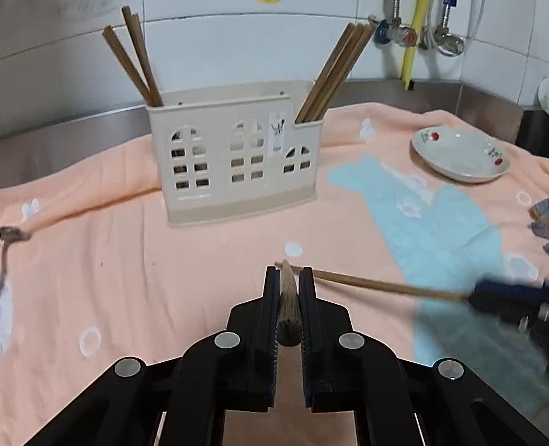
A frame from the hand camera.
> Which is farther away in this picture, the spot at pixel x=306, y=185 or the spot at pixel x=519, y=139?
The spot at pixel x=519, y=139.
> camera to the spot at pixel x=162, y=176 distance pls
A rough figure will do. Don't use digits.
Thirty-three centimetres.
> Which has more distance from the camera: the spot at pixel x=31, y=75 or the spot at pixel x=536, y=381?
The spot at pixel x=31, y=75.
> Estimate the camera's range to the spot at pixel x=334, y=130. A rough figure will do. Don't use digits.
Fifty centimetres.
